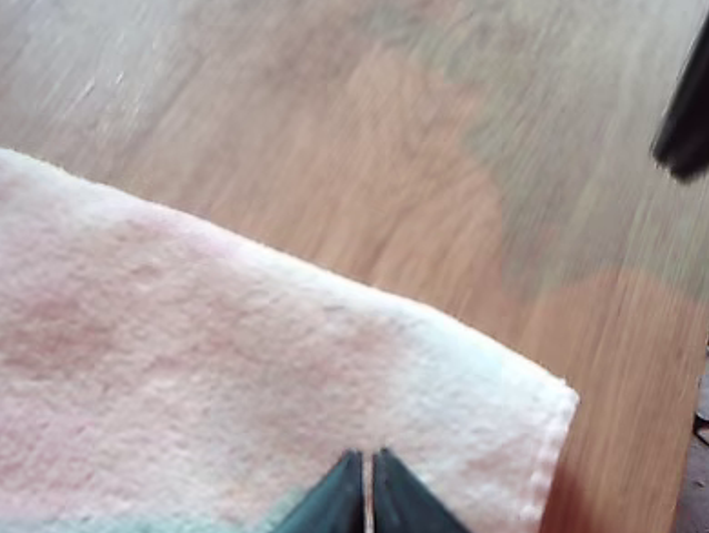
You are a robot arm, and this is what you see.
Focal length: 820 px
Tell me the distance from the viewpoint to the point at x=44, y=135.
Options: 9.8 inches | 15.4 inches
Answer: 9.8 inches
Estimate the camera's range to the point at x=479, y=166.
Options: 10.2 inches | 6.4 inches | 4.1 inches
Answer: 10.2 inches
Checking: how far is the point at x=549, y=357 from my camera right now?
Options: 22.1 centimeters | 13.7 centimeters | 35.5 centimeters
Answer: 22.1 centimeters
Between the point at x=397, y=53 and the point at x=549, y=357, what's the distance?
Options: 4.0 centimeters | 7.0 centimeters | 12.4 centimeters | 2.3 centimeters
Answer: 12.4 centimeters
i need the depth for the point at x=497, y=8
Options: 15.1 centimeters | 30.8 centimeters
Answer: 30.8 centimeters
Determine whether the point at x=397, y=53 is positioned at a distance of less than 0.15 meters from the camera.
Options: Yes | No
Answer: No
